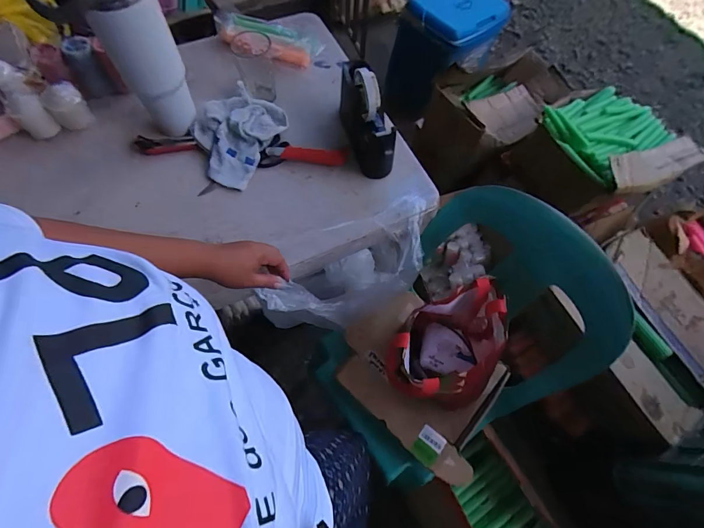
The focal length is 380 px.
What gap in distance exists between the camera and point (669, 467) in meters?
0.769

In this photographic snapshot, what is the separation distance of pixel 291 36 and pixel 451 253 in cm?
76.9

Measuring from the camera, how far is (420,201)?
0.676 m

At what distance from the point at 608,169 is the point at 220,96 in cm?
102.1

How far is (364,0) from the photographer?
6.305ft

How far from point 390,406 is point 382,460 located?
130 millimetres

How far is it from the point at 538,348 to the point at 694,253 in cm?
49.4

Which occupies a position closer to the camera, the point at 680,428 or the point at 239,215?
the point at 239,215

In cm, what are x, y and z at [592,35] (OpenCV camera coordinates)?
(134.2, -127.7, 211.8)

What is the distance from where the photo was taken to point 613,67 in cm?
200.7

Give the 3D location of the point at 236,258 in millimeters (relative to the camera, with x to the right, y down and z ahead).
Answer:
(-156, -7, 513)

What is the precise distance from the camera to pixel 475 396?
0.768m

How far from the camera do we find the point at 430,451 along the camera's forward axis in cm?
74.9

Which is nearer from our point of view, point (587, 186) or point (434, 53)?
point (587, 186)

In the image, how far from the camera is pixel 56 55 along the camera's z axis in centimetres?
68.6

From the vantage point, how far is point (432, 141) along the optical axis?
4.675 ft

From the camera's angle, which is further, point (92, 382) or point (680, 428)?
point (680, 428)

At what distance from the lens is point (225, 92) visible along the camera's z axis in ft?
2.428

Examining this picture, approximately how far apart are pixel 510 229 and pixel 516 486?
680 millimetres

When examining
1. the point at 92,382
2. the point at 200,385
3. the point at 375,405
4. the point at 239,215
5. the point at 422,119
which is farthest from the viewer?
the point at 422,119

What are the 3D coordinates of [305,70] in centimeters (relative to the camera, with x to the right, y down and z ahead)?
(-9.8, -40.7, 79.9)

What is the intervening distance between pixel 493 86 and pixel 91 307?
1.569 m

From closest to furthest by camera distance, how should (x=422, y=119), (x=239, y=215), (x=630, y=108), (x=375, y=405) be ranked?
(x=239, y=215)
(x=375, y=405)
(x=630, y=108)
(x=422, y=119)
